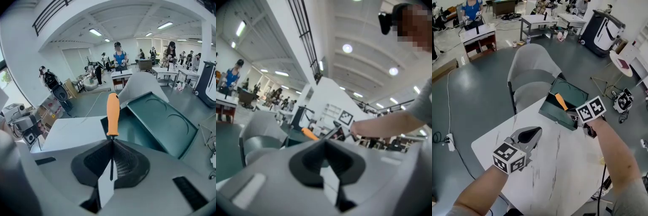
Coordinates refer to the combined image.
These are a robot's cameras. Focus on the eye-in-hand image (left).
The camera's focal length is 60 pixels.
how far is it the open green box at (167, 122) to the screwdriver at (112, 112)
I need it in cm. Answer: 17.3 centimetres
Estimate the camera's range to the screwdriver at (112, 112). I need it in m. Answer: 0.111 metres
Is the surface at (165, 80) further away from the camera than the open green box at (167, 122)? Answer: yes
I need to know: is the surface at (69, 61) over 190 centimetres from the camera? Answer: yes
